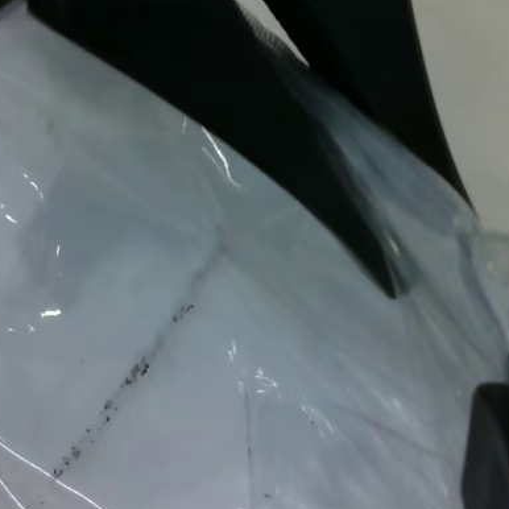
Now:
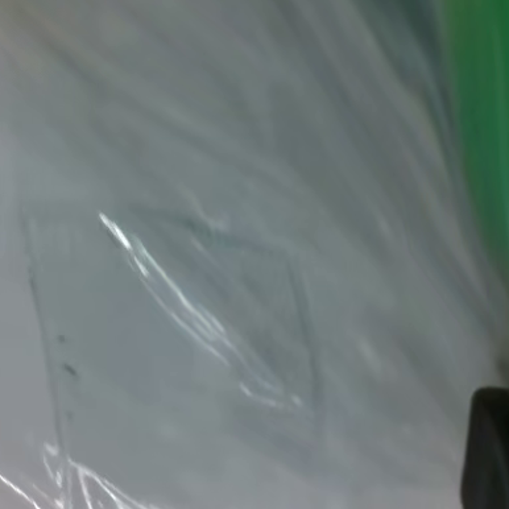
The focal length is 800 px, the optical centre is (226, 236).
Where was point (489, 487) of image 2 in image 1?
on the gripper
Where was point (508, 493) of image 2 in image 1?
on the gripper
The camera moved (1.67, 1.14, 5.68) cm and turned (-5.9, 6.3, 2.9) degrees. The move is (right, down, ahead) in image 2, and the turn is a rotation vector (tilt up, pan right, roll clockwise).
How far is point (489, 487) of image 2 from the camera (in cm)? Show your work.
Same point in image 1: it moves with the camera, so can't triangulate
Depth by eye ≈ 10.8 cm
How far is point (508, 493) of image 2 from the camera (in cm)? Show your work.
Same point in image 1: it moves with the camera, so can't triangulate
Depth by eye ≈ 9.8 cm
